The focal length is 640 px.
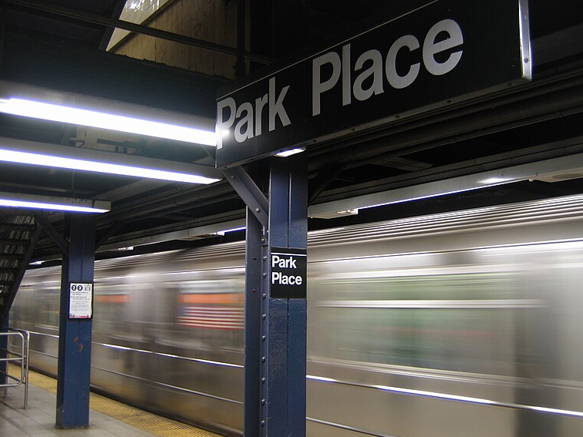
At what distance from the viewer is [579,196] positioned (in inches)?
163

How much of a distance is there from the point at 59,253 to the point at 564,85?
1176cm

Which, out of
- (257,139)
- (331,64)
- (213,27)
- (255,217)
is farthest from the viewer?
(213,27)

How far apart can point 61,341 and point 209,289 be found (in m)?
2.02

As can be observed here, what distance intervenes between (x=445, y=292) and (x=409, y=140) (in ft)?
4.97

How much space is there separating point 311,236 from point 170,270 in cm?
316

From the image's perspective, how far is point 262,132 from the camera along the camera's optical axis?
2.96 m

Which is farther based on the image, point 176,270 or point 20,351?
point 20,351

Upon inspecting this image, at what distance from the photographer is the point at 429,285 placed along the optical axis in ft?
16.1

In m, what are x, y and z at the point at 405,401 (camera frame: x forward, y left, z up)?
(4.91, -0.87, -1.40)

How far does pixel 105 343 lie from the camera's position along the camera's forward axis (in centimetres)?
1069

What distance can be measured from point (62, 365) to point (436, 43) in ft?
23.0

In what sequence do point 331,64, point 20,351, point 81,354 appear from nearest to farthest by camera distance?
point 331,64
point 81,354
point 20,351

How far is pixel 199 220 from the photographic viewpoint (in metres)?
8.18

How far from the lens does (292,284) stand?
3281 millimetres

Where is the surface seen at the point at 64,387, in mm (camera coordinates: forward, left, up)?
(7763, 2735, -2034)

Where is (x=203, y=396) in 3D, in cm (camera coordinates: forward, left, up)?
(766, 104, -212)

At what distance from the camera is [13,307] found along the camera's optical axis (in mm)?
16445

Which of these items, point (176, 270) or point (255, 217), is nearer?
point (255, 217)

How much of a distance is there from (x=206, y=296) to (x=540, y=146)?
15.7 feet

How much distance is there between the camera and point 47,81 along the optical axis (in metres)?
3.00

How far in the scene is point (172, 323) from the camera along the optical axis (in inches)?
333

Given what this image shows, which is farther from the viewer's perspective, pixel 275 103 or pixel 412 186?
pixel 412 186
